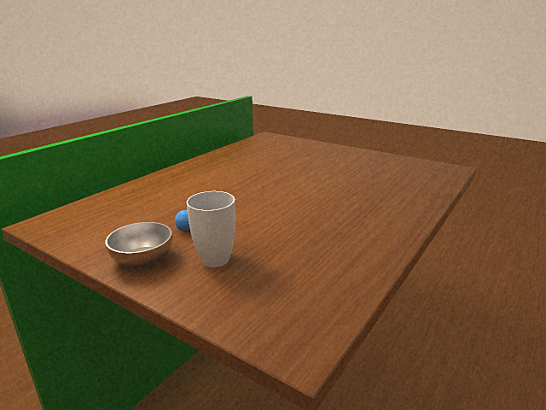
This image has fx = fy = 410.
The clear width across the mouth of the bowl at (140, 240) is 10.5 cm.
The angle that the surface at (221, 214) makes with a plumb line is 0 deg.
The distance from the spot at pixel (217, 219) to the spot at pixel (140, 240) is 19.9 cm.
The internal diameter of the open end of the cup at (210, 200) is 7.6 cm.
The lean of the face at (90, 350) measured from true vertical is 0 deg.
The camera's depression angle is 25 deg.
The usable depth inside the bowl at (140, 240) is 4.1 cm.
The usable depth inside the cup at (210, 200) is 11.3 cm.
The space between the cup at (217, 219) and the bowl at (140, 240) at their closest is 3.9 cm.
